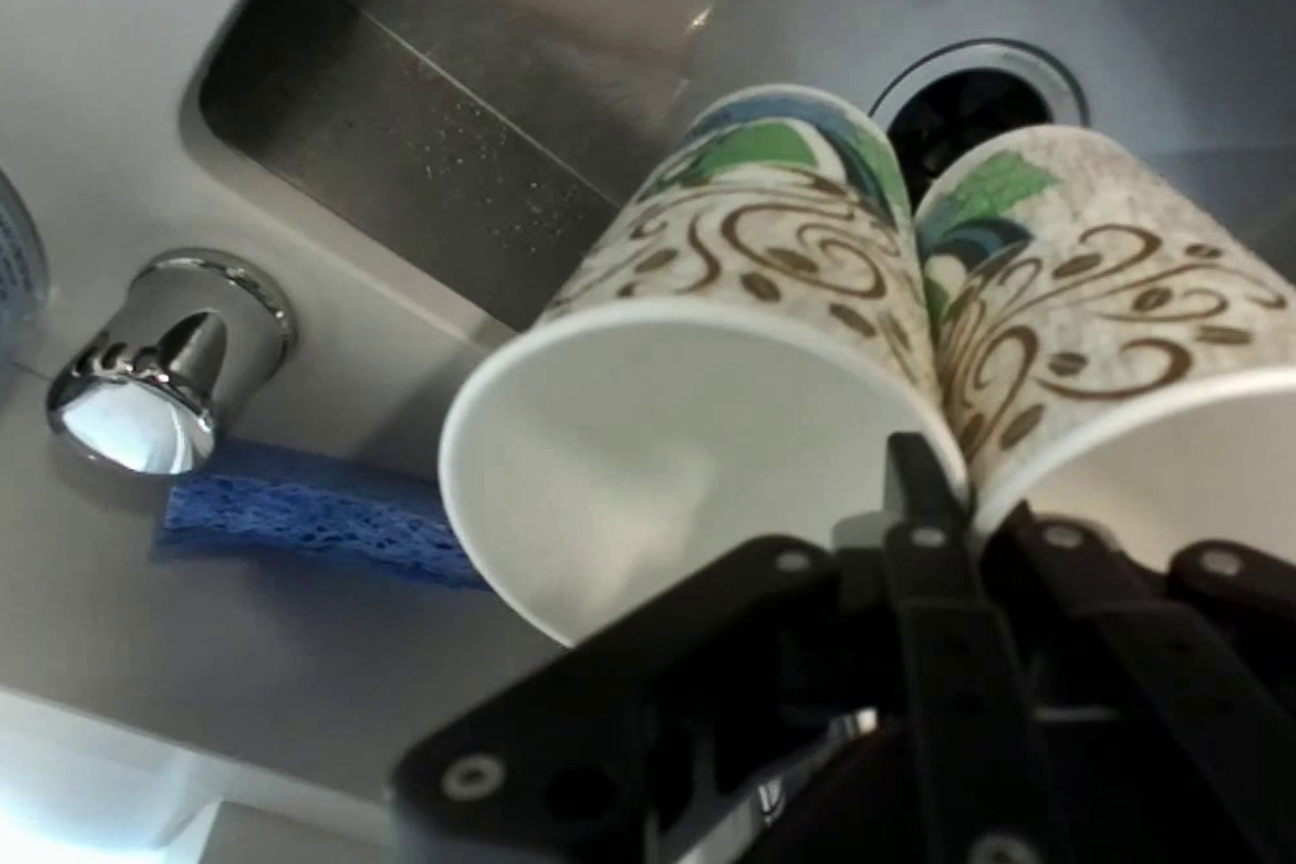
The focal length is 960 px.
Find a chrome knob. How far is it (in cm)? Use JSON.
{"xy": [174, 362], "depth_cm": 25.5}
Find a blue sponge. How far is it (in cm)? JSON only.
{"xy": [312, 518], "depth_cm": 28.3}
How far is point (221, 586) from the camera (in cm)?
29.7
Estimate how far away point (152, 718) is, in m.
0.265
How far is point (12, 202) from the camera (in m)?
0.265
